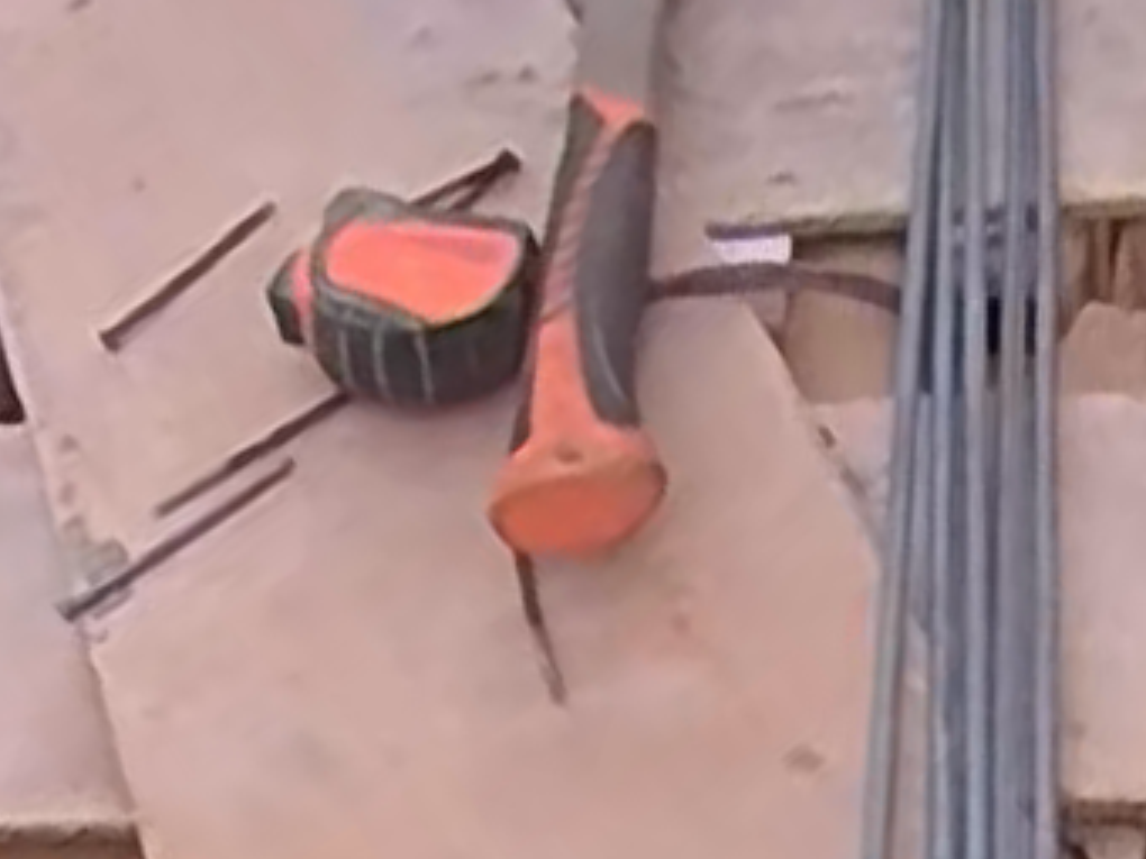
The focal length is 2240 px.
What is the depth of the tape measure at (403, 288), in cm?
64.0
